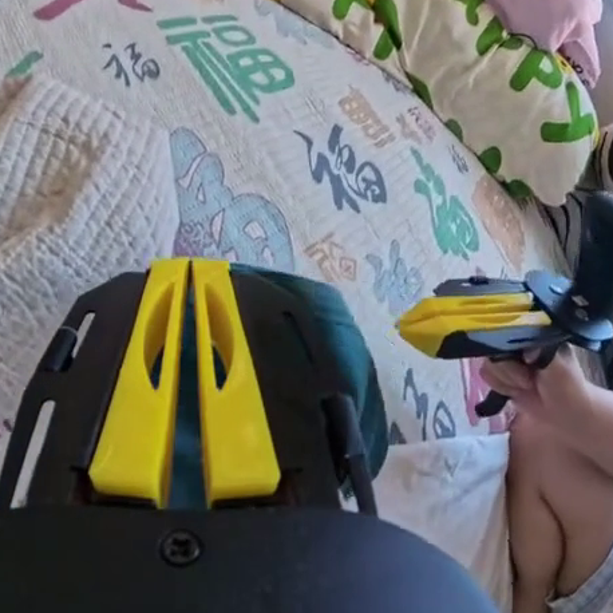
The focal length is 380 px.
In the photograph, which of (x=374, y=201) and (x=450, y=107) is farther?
(x=450, y=107)

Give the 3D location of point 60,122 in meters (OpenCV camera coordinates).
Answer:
(-0.159, -0.122, 0.192)

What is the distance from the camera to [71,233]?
0.182 metres

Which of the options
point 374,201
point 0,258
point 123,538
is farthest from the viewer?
point 374,201

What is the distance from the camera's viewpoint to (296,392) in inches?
3.27

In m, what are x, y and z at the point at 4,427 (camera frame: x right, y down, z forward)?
(-0.180, 0.085, 0.179)

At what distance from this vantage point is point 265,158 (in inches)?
14.70

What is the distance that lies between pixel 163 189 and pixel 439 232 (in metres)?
0.411

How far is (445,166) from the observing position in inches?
24.97

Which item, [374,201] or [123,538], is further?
[374,201]

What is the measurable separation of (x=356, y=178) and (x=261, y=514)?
446 mm

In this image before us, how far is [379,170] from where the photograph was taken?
48.9 cm

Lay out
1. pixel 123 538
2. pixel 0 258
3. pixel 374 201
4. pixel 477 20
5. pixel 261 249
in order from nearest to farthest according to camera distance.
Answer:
1. pixel 123 538
2. pixel 0 258
3. pixel 261 249
4. pixel 374 201
5. pixel 477 20

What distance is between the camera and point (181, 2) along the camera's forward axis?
1.233 ft

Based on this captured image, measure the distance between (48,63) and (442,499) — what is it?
0.613 m

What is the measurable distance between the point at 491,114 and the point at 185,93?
2.216ft

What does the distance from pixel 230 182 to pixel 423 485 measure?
36.5 centimetres

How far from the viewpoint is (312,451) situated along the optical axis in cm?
7.3

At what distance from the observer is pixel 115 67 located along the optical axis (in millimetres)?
295

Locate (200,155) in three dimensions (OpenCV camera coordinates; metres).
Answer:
(-0.096, -0.142, 0.326)

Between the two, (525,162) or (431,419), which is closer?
(431,419)

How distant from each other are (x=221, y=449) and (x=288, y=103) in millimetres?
450

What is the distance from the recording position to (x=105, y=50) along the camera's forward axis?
292 millimetres
